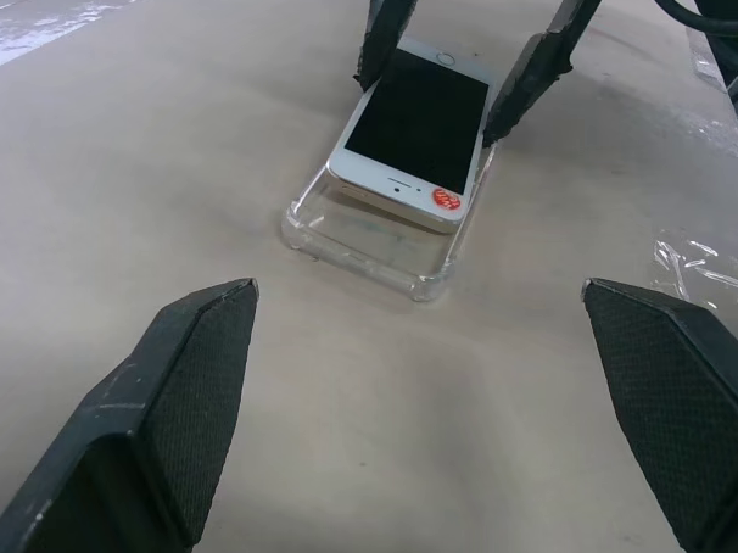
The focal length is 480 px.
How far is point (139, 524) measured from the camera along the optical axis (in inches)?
2.39

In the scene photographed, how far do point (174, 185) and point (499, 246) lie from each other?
0.117 metres

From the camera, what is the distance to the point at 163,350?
66mm

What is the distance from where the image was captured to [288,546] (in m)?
0.100

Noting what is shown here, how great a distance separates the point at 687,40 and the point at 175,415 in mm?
496

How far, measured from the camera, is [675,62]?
0.355m

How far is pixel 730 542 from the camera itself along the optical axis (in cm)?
6.0

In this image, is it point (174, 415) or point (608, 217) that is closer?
point (174, 415)

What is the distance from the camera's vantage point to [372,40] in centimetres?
19.0

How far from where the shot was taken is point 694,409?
65 millimetres

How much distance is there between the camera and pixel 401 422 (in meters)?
0.125

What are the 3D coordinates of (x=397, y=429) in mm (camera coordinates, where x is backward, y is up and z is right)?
(-123, -39, 7)

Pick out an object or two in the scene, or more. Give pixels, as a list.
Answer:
- clear plastic phone case (375, 241)

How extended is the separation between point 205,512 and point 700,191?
0.262 metres

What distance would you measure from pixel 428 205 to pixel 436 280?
0.092 ft

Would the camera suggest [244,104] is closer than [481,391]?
No

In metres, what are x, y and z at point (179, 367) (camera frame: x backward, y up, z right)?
(-0.065, -0.012, -0.025)

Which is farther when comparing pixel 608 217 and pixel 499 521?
pixel 608 217
